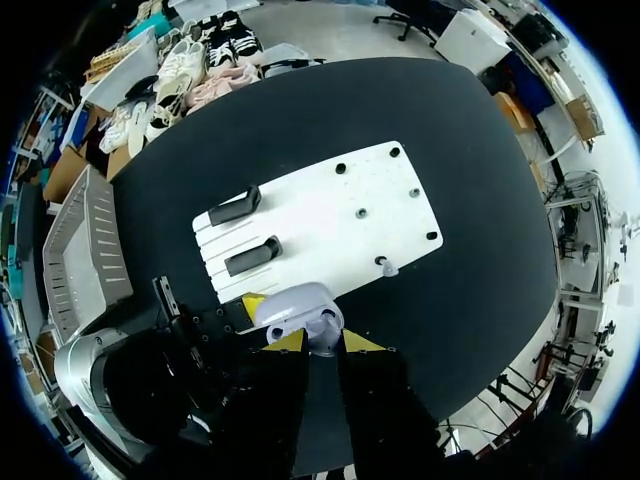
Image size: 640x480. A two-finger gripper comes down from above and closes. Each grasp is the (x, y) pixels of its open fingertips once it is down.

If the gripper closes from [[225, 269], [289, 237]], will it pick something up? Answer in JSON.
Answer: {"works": true}

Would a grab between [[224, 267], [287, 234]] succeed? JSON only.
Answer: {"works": true}

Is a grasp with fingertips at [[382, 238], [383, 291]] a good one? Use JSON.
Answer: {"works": true}

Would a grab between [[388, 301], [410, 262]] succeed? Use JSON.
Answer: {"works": false, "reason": "misses"}

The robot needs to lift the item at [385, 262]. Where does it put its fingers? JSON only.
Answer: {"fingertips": [[368, 265], [398, 264]]}

